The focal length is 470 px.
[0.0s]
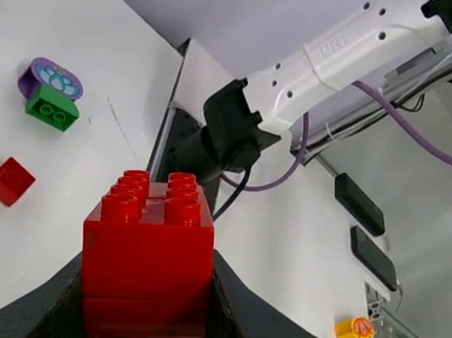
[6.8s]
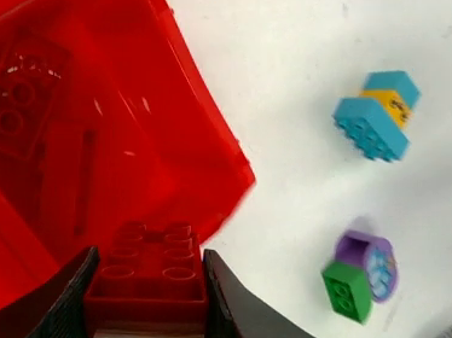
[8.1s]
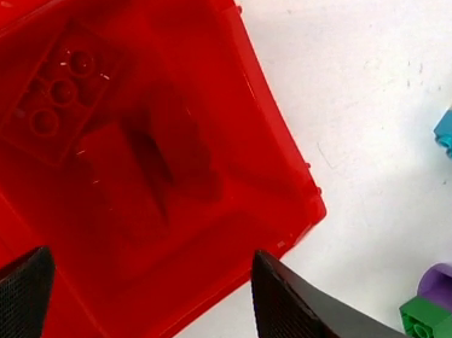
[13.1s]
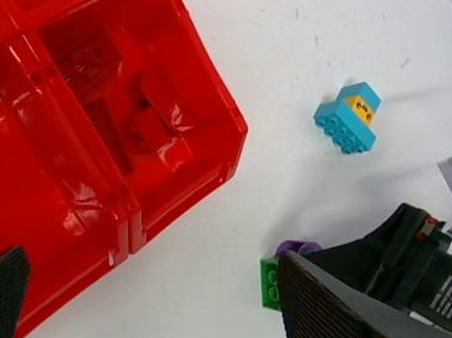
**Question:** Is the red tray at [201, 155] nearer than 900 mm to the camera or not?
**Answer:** Yep

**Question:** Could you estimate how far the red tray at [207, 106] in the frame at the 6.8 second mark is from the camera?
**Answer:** 236 mm

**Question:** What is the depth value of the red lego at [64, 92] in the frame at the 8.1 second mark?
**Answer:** 221 mm

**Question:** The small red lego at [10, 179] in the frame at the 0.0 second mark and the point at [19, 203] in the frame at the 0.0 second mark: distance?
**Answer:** 30 mm

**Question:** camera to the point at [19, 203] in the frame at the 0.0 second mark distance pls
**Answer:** 426 mm

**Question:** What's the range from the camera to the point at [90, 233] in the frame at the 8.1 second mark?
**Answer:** 236 mm

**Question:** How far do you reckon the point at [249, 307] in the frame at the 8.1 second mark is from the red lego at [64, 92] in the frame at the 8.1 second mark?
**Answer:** 181 mm

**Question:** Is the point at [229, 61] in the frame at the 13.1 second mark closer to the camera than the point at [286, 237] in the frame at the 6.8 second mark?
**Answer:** Nope

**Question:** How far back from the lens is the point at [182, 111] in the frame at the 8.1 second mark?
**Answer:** 232 mm

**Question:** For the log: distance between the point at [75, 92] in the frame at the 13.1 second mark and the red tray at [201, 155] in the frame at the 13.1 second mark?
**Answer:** 122 mm

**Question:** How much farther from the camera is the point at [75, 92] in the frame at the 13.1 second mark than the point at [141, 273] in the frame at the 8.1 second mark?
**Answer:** 97 mm

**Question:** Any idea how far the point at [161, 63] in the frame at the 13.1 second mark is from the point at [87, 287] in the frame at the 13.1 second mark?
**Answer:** 192 mm

